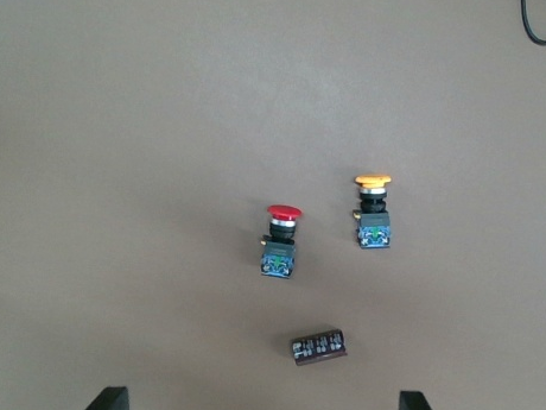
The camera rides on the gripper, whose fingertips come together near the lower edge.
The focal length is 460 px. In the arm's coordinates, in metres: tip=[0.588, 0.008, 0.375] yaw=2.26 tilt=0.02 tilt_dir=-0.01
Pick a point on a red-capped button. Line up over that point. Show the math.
Red-capped button: pixel (280, 212)
Where the gripper would land: (290, 246)
Offset right in the picture ≈ -0.010 m
Offset up in the picture ≈ 0.038 m
Picture right, in the arm's axes = (cos(yaw), sin(yaw)) = (cos(2.26), sin(2.26)) = (-0.636, 0.772)
Picture up, in the arm's axes = (-sin(yaw), cos(yaw)) = (-0.772, -0.636)
Move = offset right × picture right + offset up × picture up = -0.010 × (-0.636, 0.772) + 0.038 × (-0.772, -0.636) = (-0.023, -0.032) m
New position = tip + move = (0.588, 0.008) + (-0.023, -0.032) = (0.565, -0.024) m
Distance to move = √((-0.023)² + (-0.032)²) = 0.039 m
Lined up already (within 0.02 m)? 0.039 ≥ 0.02, so no
